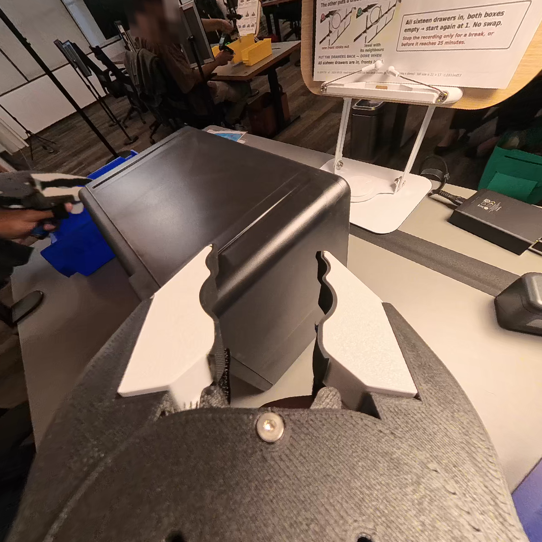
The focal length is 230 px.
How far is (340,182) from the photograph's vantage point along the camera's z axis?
6.74 inches

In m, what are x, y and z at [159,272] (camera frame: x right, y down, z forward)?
(-0.078, 0.001, 0.159)

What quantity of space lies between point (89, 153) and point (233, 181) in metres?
4.90

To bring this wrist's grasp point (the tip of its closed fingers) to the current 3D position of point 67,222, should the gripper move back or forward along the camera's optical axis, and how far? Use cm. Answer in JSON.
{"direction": "forward", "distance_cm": 46.1}

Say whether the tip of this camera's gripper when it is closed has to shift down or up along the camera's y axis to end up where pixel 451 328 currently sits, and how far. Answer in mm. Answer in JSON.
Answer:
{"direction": "down", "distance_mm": 87}

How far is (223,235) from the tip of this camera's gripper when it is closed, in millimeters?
37

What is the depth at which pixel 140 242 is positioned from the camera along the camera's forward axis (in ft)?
0.60

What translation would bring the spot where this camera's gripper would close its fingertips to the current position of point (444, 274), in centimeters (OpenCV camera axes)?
(25.0, 1.9, 17.4)

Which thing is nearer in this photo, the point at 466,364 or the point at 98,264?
the point at 466,364

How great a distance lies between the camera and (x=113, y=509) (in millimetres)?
39

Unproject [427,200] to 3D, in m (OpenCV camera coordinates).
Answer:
(0.281, -0.128, 0.409)

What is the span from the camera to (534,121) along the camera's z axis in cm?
128.8

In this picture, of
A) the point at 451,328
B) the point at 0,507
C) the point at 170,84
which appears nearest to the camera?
the point at 451,328

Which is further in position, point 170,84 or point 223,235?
point 170,84

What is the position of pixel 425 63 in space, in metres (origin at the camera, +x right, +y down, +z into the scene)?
(0.201, -0.270, 0.296)

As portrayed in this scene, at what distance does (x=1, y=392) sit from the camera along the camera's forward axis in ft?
4.82

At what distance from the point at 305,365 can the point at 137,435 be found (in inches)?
10.97

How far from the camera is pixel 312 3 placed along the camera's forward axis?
0.35m

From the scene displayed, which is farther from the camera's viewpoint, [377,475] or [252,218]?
[252,218]

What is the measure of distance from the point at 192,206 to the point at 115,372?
15.7 centimetres

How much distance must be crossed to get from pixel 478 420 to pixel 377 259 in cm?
33.7

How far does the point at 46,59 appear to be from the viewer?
15.233 ft

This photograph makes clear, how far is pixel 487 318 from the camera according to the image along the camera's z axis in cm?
28.2

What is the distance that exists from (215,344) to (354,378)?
43 mm

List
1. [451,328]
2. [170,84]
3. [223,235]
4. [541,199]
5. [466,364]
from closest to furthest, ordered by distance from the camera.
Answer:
1. [223,235]
2. [466,364]
3. [451,328]
4. [541,199]
5. [170,84]

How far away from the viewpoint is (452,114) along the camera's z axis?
1.99 meters

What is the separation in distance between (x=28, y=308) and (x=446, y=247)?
0.82 metres
